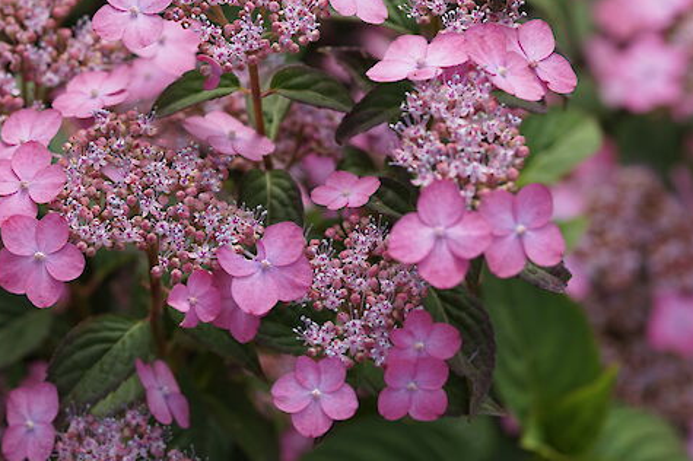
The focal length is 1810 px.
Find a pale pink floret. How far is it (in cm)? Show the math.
Position in the image: (439, 235)
Edge pixels: (428, 280), (453, 181)
Size in the image = √((453 - 428)² + (280 - 181)²) = 102 px
Actual size ≈ 2.4 cm
Distance = focal length × actual size / size in the image = 1810 × 2.4 / 102 = 42.6 cm
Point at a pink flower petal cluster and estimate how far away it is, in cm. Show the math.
Position in the image: (315, 396)
Edge pixels: (273, 400), (355, 391)
Size in the image = √((355 - 273)² + (400 - 391)²) = 82 px
Actual size ≈ 2.0 cm
Distance = focal length × actual size / size in the image = 1810 × 2.0 / 82 = 44.1 cm
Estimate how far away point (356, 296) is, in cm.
44.7
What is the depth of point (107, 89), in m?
0.469
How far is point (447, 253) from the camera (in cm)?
42.7
